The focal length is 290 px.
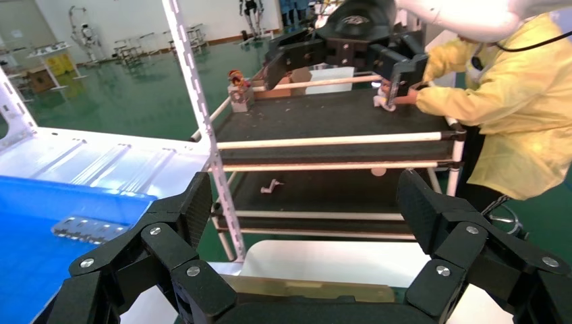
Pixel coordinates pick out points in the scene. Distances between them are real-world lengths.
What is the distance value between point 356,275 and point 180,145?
0.515 meters

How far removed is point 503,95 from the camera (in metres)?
0.987

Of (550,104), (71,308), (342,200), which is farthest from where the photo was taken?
(342,200)

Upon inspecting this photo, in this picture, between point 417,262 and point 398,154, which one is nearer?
point 417,262

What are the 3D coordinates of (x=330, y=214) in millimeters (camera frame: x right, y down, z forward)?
(206, 228, 1372)

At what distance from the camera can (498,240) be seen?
102 mm

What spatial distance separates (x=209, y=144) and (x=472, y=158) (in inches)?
45.88

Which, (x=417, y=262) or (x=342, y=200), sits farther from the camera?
(x=342, y=200)

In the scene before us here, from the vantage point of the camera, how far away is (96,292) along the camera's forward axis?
8.2 centimetres

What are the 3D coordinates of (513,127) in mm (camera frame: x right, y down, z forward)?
(872, -147, 1117)

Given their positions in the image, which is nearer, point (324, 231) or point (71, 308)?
point (71, 308)

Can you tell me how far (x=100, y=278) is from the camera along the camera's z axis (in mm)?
88

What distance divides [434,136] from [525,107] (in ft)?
1.217

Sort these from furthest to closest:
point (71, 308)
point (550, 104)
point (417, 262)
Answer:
1. point (550, 104)
2. point (417, 262)
3. point (71, 308)

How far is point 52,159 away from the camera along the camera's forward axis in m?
0.639

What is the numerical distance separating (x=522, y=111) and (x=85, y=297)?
138.1cm

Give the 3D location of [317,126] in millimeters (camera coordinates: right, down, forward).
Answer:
(136, -174, 1310)

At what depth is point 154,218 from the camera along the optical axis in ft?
0.382

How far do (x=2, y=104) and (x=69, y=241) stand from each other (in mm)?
459

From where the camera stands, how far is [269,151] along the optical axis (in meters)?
1.218

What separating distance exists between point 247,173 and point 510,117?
127.6 centimetres

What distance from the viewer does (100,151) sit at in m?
0.669

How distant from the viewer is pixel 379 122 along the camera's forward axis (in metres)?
1.260
